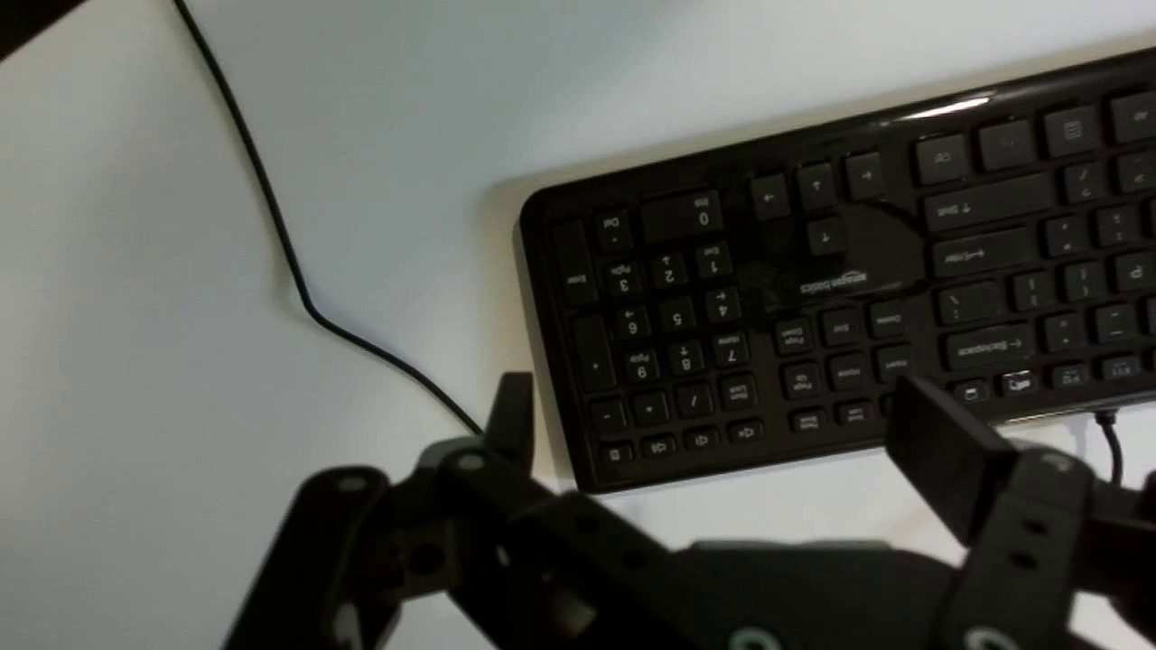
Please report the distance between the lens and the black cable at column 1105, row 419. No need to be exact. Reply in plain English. The camera depth at the black cable at column 1105, row 419 is 283 millimeters.
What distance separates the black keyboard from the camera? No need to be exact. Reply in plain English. The black keyboard sits 276 millimeters from the camera.
